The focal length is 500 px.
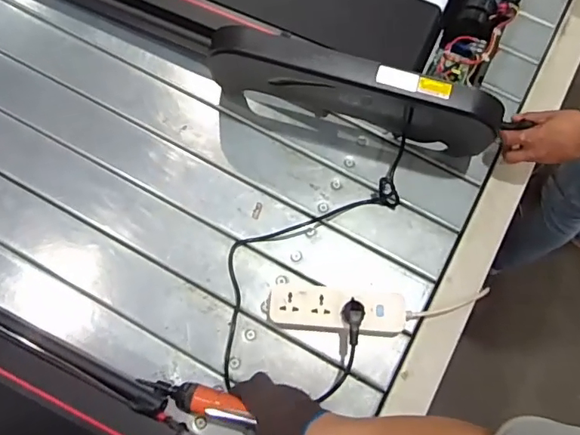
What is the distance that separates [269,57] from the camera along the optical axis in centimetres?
78.9

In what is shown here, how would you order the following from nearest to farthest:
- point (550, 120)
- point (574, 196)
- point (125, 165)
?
point (550, 120) → point (125, 165) → point (574, 196)

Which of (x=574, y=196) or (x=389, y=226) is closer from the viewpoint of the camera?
(x=389, y=226)

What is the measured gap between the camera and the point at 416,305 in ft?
2.76

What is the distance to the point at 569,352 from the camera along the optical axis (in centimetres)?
155.8

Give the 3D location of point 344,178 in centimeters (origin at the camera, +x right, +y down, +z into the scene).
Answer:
(9.9, -7.0, 90.7)

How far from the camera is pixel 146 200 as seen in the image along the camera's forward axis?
890mm

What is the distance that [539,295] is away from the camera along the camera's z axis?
1.58 meters

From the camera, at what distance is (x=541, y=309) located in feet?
5.18

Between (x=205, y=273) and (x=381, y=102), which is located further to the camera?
(x=381, y=102)

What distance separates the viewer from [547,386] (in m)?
1.52

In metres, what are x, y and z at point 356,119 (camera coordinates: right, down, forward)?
(0.126, -0.184, 0.947)

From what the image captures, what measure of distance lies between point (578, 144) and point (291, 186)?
471 mm

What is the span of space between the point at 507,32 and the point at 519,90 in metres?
0.15

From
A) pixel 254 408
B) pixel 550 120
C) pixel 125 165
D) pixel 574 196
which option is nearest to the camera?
pixel 254 408

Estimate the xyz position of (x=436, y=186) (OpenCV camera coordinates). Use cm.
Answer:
(26.6, -5.5, 91.3)

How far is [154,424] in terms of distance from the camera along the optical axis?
0.71 m

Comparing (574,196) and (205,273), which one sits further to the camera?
(574,196)

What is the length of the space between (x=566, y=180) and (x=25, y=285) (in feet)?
3.66

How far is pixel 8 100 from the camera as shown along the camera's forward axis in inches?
37.59

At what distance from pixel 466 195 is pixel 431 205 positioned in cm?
6.5

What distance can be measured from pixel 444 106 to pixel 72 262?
2.174 feet

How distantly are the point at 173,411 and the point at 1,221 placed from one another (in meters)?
0.44
